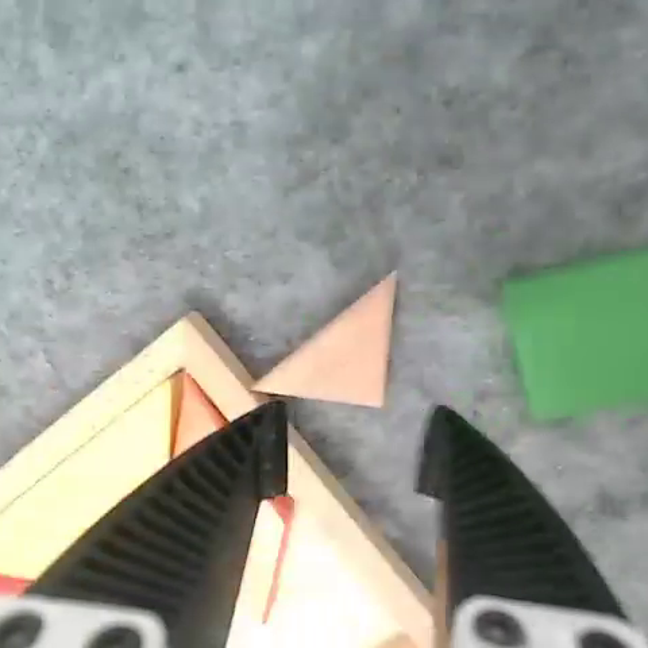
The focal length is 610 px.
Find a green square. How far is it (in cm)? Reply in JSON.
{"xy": [593, 332], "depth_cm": 14.4}
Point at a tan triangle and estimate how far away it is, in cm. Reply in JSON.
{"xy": [336, 359], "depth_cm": 15.6}
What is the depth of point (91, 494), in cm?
17.4
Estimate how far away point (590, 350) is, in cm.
14.6
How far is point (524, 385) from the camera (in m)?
0.154
